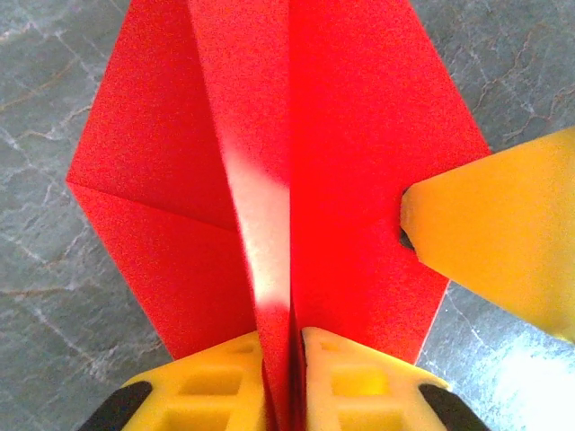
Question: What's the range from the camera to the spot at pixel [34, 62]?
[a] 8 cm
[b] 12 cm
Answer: [a]

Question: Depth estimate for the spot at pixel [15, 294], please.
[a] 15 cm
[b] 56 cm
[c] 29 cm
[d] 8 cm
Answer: [d]

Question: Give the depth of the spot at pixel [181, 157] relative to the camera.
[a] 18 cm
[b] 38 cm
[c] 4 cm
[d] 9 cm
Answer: [d]

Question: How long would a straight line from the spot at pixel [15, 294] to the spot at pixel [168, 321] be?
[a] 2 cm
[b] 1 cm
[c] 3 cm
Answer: [c]

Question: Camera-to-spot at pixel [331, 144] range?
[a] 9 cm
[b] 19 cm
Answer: [a]

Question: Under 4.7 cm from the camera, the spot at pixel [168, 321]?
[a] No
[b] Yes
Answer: [a]

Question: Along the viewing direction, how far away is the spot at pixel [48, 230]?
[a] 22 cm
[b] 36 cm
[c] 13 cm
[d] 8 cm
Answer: [d]

